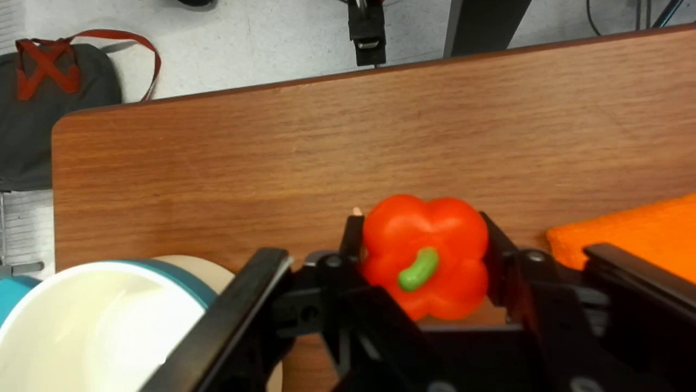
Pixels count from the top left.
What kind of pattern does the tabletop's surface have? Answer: Wood grain
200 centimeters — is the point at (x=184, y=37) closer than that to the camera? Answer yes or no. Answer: Yes
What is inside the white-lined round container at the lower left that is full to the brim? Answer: The white-lined container isn't full to the brim; it looks empty.
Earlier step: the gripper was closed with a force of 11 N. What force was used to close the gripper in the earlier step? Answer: 11 N
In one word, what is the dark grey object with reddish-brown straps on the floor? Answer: Bag
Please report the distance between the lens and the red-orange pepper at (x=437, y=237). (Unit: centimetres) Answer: 13.5 centimeters
